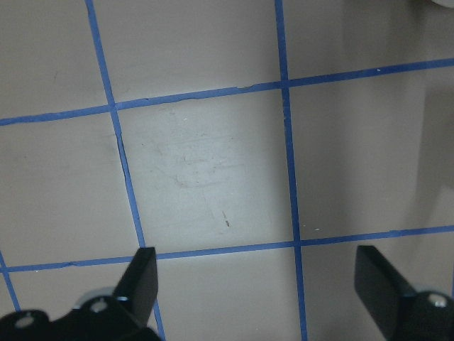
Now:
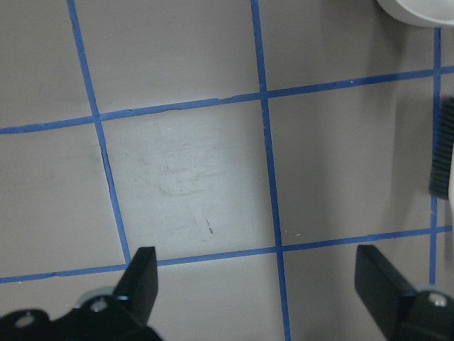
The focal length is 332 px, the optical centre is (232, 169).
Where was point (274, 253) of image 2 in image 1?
[292, 248]
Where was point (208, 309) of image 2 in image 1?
[223, 302]
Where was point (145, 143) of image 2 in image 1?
[161, 133]
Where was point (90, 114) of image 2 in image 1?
[106, 103]
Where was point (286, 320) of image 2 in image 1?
[302, 314]
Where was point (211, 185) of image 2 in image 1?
[229, 177]
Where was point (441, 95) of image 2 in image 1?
out of view
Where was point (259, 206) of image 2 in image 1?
[277, 199]
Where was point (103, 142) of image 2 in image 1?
[119, 132]
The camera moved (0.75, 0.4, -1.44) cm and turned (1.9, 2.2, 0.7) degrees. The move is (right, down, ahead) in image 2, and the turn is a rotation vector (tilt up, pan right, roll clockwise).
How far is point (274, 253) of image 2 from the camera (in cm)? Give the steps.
Match in image 1: (292, 248)
Lens distortion: small
Without the rotation = (292, 248) rotated by (-1.9, -2.2, -0.7) degrees = (280, 259)
Disparity in x = 280 - 274 = 6 px, too small to triangulate
Depth by eye: about 52.3 cm
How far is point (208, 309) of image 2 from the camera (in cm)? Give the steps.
Match in image 1: (223, 302)
Lens distortion: small
Without the rotation = (223, 302) rotated by (-1.9, -2.2, -0.7) degrees = (212, 315)
Disparity in y = 315 - 309 = 6 px, too small to triangulate
Depth by eye: about 54.7 cm
